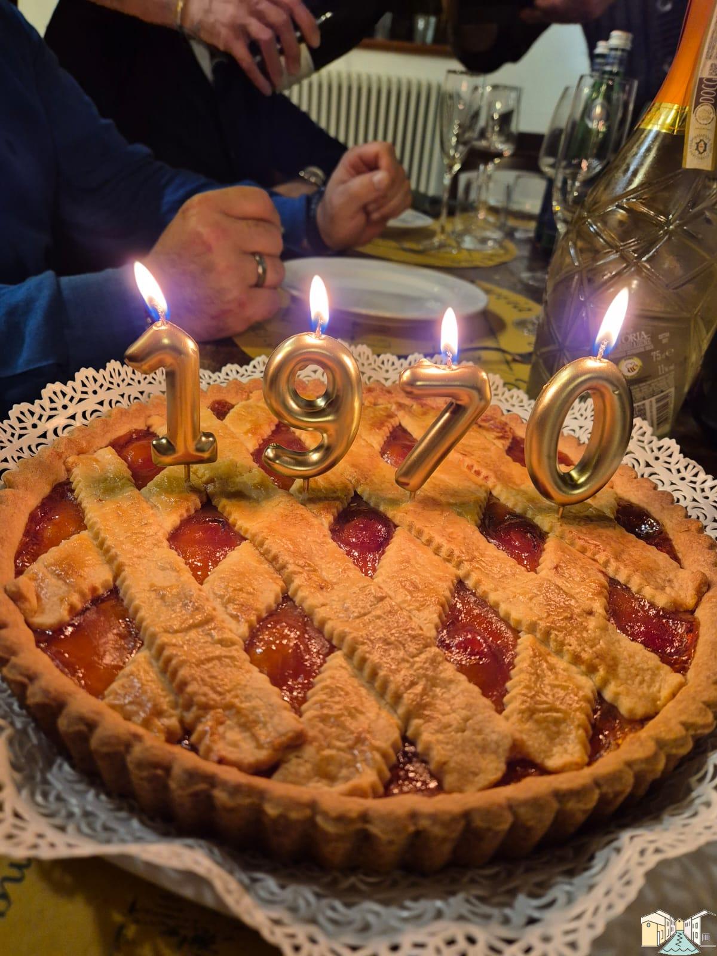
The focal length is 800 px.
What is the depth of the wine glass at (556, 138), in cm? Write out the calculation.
Endpoints: (567, 85), (544, 176)
Physical span: about 6.8 cm
Apparent span = sqrt((567 - 544)^2 + (176 - 85)^2) = 94 px
Distance = focal length * physical span / apparent span = 800 * 6.8 / 94 = 57.9 cm
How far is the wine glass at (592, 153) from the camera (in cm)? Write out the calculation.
Endpoints: (604, 74), (560, 235)
Physical span: about 10.5 cm
Apparent span = sqrt((604 - 560)^2 + (235 - 74)^2) = 167 px
Distance = focal length * physical span / apparent span = 800 * 10.5 / 167 = 50.3 cm
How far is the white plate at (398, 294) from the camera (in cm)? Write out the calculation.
Endpoints: (284, 280), (487, 303)
Physical span: about 14.0 cm
Apparent span = sqrt((487 - 284)^2 + (303 - 280)^2) = 204 px
Distance = focal length * physical span / apparent span = 800 * 14.0 / 204 = 54.9 cm
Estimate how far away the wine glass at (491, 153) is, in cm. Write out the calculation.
Endpoints: (499, 84), (479, 250)
Physical span: about 14.5 cm
Apparent span = sqrt((499 - 479)^2 + (250 - 84)^2) = 167 px
Distance = focal length * physical span / apparent span = 800 * 14.5 / 167 = 69.5 cm
